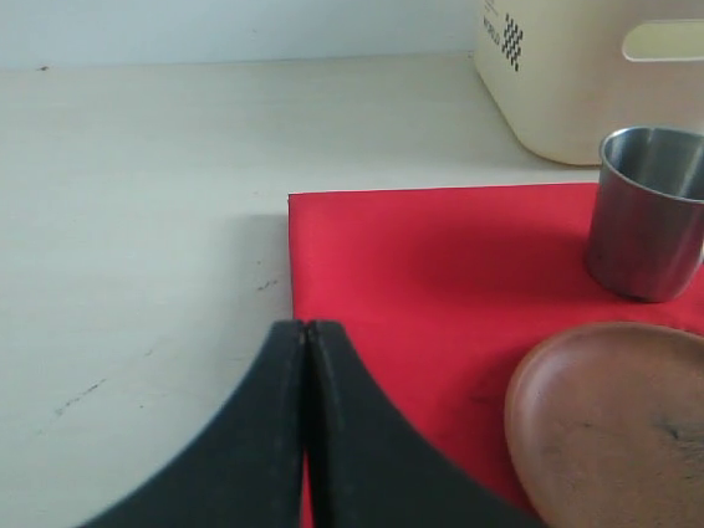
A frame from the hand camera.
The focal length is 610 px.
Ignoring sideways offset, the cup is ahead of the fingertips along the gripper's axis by 19.2 cm.
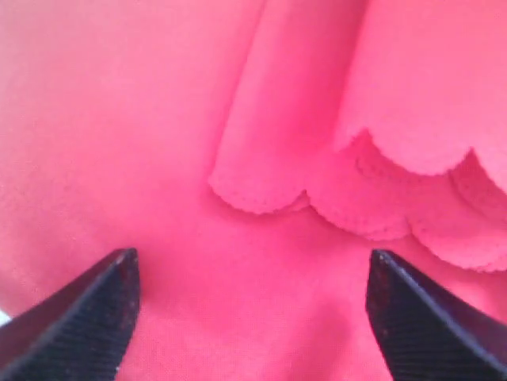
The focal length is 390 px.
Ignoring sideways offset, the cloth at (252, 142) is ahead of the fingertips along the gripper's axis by 2.1 cm.
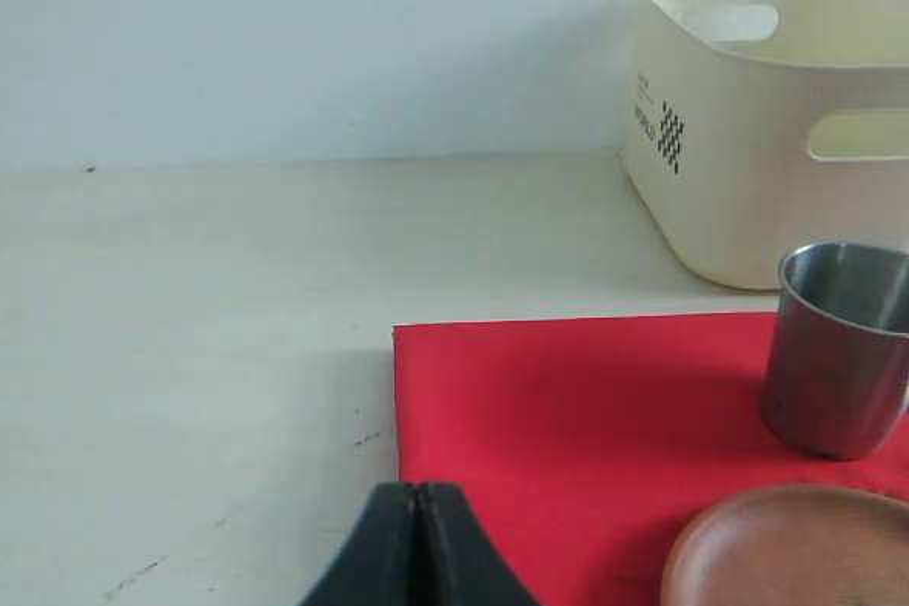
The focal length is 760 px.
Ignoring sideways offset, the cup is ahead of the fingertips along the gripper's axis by 19.5 cm.
